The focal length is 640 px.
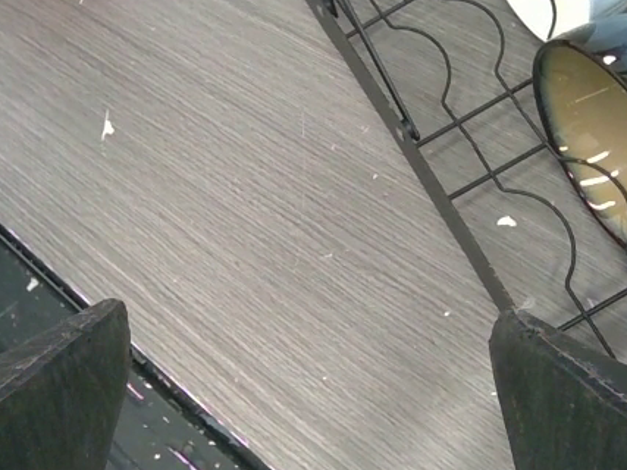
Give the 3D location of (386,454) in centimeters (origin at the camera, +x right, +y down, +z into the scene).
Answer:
(4.0, 11.8, 34.0)

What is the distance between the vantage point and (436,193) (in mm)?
374

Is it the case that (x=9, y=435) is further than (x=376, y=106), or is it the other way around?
(x=376, y=106)

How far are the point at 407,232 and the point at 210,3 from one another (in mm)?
230

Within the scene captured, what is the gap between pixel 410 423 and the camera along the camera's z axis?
0.341 m

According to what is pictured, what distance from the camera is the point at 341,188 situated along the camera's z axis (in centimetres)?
39.4

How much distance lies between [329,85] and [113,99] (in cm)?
16.0

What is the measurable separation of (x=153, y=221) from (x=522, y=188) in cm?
23.3

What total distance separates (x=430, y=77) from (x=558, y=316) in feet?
0.539

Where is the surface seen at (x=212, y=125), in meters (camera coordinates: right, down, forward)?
(-0.068, -0.074, 0.432)

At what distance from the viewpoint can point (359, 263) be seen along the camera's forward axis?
0.377m

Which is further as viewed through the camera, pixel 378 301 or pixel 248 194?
pixel 248 194

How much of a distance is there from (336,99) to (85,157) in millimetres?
183

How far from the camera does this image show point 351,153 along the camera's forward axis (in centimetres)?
39.9

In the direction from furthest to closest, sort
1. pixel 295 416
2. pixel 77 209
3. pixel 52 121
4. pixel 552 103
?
pixel 52 121 → pixel 77 209 → pixel 295 416 → pixel 552 103

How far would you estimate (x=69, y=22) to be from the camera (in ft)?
1.621

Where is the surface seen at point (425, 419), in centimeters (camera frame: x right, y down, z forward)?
(6.0, 10.0, 34.0)

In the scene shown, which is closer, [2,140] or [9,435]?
[9,435]

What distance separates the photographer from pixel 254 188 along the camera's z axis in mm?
409

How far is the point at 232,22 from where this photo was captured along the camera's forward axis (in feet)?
1.489

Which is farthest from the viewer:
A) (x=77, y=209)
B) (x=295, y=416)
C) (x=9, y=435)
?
(x=77, y=209)

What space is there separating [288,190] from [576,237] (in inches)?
6.78

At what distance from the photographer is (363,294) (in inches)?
14.57
